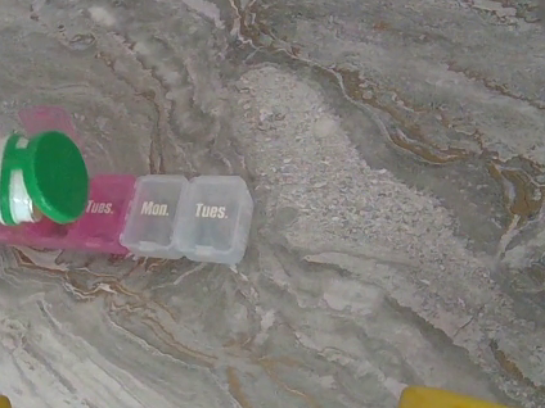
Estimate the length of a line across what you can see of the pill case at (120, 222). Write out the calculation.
True size ≈ 4.1 cm
Opposite edges: (119, 254), (124, 174)
Size in pixels = √((124 - 119)² + (254 - 174)²) = 80 px
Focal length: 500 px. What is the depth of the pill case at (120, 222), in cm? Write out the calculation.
Depth = focal length × true size / size in pixels = 500 × 4.1 / 80 = 25.6 cm
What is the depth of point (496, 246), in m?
0.21
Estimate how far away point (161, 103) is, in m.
0.30
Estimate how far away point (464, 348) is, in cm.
19.3
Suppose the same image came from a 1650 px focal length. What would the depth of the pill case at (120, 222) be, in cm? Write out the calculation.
Depth = focal length × true size / size in pixels = 1650 × 4.1 / 80 = 84.6 cm
